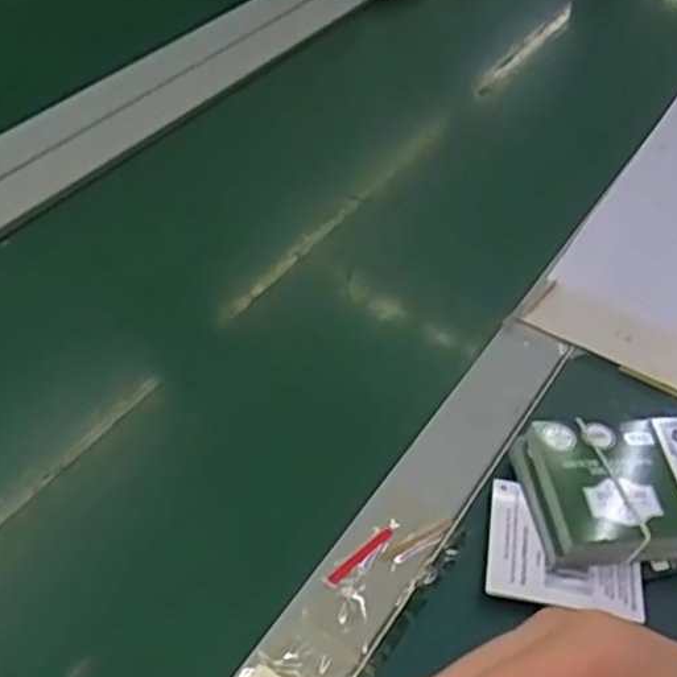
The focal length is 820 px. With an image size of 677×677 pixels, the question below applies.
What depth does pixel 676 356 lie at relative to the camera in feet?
1.52

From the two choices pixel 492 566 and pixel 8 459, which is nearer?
pixel 492 566

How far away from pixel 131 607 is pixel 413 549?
0.78m

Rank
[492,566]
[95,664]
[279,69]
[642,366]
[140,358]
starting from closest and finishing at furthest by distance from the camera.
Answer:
[492,566] → [642,366] → [279,69] → [95,664] → [140,358]

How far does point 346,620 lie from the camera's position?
0.35m

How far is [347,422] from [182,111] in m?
0.54

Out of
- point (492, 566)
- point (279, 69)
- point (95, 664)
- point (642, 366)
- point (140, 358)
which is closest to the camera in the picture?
point (492, 566)

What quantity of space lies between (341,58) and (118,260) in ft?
1.24

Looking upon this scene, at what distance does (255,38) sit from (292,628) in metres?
0.67

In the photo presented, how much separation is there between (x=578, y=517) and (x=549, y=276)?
0.20 m

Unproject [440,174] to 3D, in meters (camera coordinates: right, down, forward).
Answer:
(0.135, -0.215, 1.088)

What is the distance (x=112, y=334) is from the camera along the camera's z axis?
3.588 ft

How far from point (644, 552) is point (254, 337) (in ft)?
2.96

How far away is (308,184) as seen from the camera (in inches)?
40.75

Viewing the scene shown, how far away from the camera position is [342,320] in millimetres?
1255

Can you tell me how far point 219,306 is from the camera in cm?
115.4

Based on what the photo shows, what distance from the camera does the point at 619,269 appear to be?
51.7 centimetres

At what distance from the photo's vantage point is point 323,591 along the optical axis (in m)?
0.36

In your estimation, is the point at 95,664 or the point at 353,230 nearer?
the point at 95,664

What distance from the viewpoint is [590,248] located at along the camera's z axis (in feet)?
1.71

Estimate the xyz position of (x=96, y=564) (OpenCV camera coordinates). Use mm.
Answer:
(-308, 289, 1054)

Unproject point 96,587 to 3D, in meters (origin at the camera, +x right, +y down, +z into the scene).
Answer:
(-0.306, 0.317, 1.046)

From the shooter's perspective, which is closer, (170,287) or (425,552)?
(425,552)
